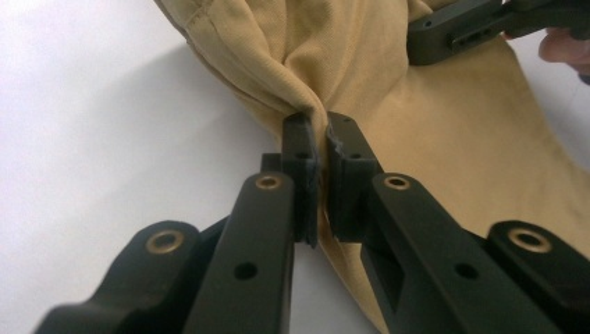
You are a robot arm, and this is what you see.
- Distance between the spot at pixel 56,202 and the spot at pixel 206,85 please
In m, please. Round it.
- 0.08 m
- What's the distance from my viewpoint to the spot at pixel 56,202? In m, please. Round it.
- 0.11 m
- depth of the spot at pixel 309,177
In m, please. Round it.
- 0.08 m
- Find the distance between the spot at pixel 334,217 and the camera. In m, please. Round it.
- 0.09 m
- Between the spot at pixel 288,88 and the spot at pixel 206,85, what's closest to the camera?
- the spot at pixel 288,88
